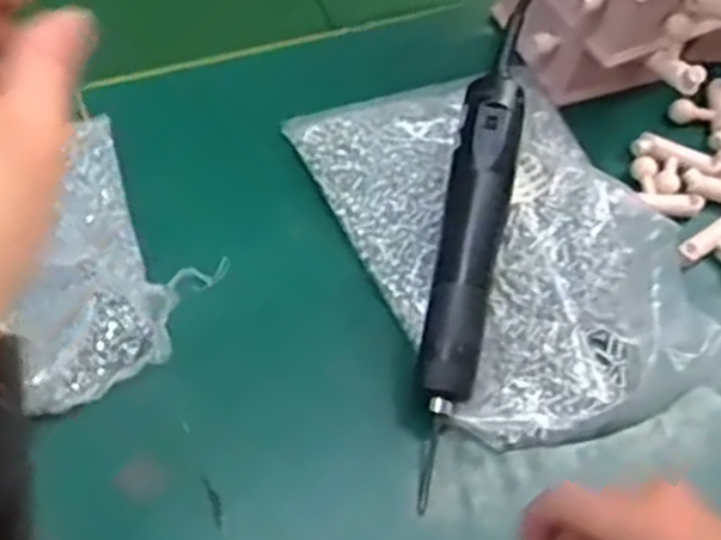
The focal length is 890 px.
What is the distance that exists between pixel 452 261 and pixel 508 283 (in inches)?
2.08

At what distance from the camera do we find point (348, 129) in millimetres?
608

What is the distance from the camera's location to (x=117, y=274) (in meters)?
0.52

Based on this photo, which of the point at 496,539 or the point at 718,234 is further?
the point at 718,234

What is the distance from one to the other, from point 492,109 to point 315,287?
0.15 meters

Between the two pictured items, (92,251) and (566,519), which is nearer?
(566,519)

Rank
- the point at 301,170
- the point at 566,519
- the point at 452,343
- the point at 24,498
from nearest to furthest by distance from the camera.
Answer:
1. the point at 24,498
2. the point at 566,519
3. the point at 452,343
4. the point at 301,170

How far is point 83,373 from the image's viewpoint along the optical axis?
496mm

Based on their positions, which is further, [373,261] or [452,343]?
[373,261]

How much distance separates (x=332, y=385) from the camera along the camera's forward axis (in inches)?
21.04

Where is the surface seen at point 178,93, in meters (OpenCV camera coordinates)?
(-0.133, -0.129, 0.647)

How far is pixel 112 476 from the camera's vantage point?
0.51 m

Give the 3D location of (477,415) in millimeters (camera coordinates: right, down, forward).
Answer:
(67, 84, 518)

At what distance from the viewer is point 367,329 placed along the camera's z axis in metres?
0.56

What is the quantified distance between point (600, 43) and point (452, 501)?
1.062 feet

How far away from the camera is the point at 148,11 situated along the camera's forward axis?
2.361 feet

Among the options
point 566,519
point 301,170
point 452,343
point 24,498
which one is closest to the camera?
point 24,498

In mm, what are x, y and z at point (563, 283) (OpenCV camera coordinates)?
(126, 9, 560)

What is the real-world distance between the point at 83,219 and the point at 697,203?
40.3cm

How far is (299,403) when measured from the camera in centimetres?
52.7

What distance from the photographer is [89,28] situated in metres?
0.29

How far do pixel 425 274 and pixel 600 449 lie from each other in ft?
0.48

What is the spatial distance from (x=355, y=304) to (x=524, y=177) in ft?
0.44
